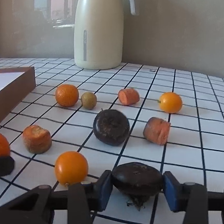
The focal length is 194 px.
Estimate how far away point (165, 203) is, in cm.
16.1
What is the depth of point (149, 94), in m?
0.358
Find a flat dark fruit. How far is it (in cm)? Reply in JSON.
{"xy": [137, 180], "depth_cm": 12.7}
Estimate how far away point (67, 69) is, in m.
0.465
